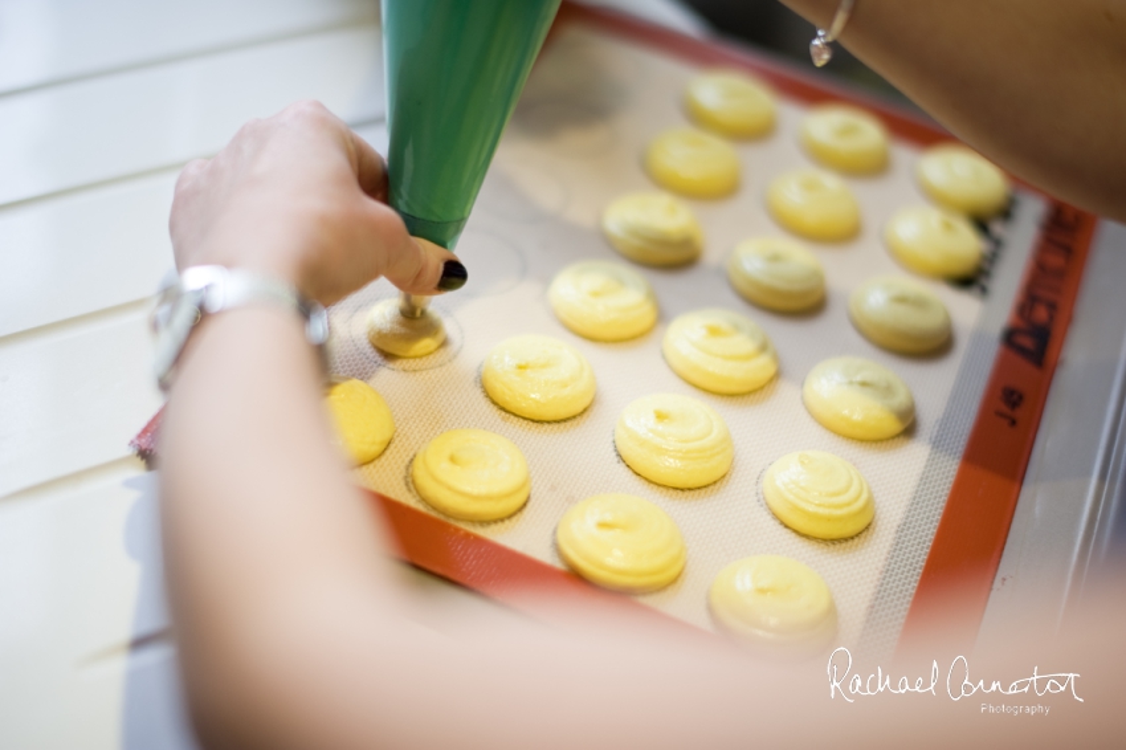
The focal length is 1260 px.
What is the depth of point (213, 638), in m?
0.388
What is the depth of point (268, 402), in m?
0.421
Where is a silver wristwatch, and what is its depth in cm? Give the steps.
Pixel: (216, 300)
Edge pixels: (150, 321), (317, 302)
Span in pixels = √((317 − 150)² + (321 − 302)²) = 168 px
Real span ≈ 6.0 cm
Depth = focal length × real span / span in pixels = 1260 × 6.0 / 168 = 45.0 cm
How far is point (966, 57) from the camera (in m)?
0.584
